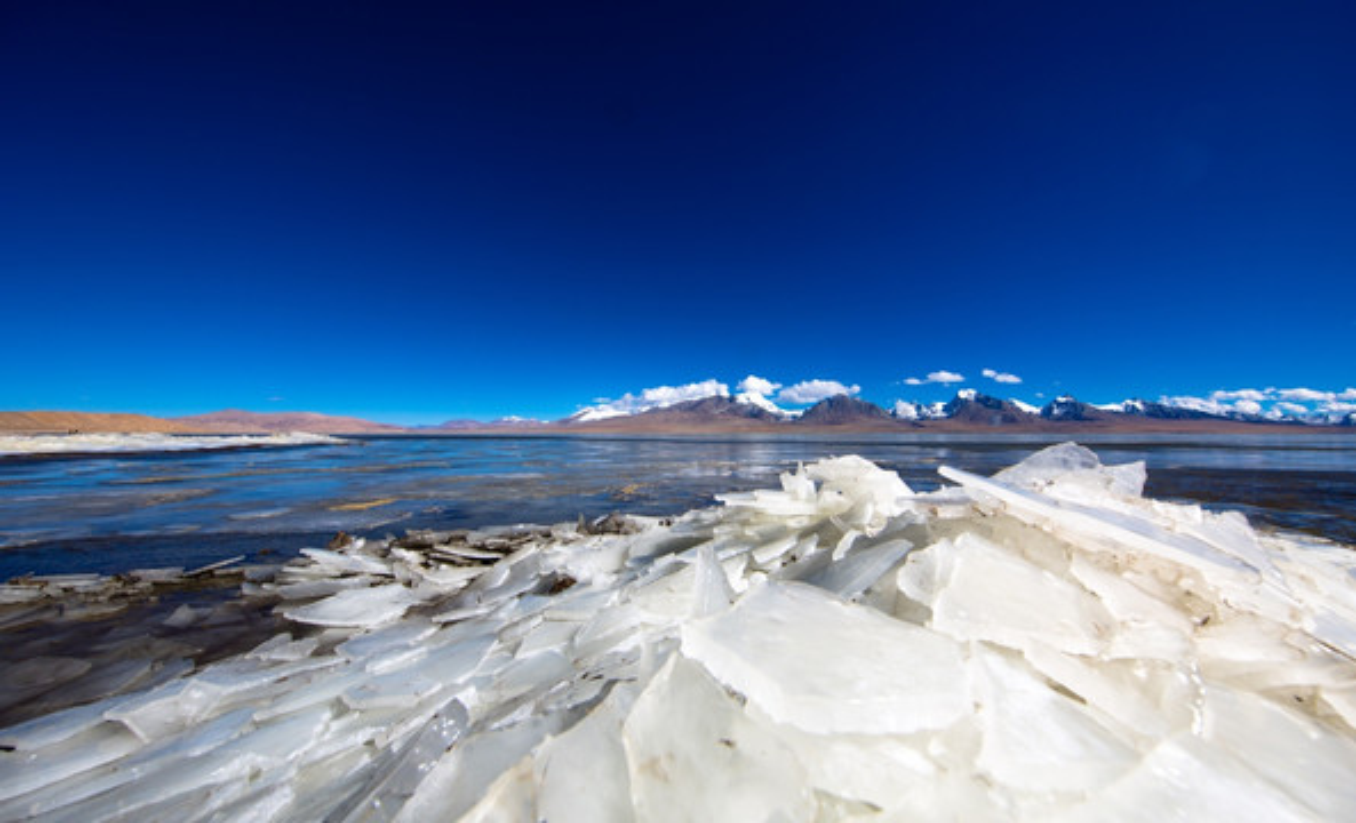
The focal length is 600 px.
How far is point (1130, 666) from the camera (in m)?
0.710
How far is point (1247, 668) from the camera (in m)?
0.749
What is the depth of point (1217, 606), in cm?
80.7
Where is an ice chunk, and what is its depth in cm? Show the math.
Position in the image: (1110, 529)
Edge pixels: (938, 469), (1258, 579)
Size in the image = √((1258 − 938)² + (579 − 469)²) = 338 px
Actual size ≈ 52.0 cm
Distance from the camera = focal length × actual size ÷ size in the image = 600 × 52.0 ÷ 338 = 92.3 cm
